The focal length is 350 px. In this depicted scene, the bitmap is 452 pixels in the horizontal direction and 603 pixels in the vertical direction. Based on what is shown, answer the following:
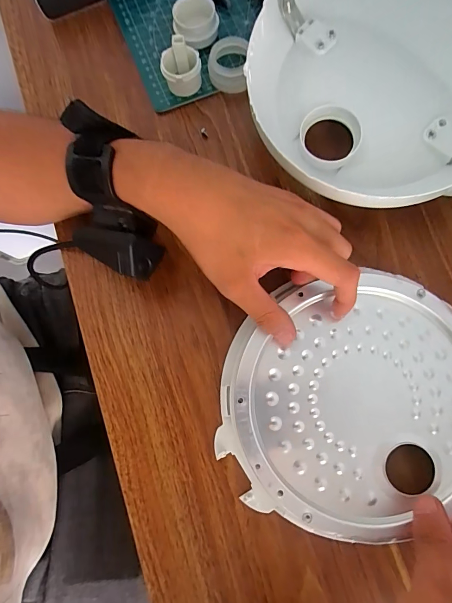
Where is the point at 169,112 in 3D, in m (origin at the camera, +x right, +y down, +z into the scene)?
(-0.050, -0.170, 0.345)

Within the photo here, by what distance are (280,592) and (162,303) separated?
23.0cm

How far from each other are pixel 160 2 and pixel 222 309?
0.314m

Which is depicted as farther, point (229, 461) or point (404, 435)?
point (229, 461)

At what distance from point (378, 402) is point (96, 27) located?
0.441 meters

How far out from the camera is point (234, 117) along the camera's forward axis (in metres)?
0.339

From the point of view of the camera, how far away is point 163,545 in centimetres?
24.3

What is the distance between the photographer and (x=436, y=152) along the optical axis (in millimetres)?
274

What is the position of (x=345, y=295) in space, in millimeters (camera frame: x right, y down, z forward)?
(80, -3, 231)

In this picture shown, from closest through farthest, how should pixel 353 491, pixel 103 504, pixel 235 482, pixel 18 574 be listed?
pixel 353 491
pixel 235 482
pixel 18 574
pixel 103 504

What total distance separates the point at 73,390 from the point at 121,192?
270 millimetres

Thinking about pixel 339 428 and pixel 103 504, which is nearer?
pixel 339 428

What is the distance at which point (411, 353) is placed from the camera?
25.0cm

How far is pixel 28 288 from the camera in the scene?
474 mm

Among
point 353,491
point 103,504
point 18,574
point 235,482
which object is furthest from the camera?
point 103,504

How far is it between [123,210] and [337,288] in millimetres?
155

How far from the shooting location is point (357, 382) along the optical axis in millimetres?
246

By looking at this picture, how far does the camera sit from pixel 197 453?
25.8cm

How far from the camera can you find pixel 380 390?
0.243 meters

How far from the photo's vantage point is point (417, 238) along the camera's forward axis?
0.957 feet

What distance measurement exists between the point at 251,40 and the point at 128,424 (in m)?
0.305

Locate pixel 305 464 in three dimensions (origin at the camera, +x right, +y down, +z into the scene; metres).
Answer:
(0.056, 0.116, 0.234)
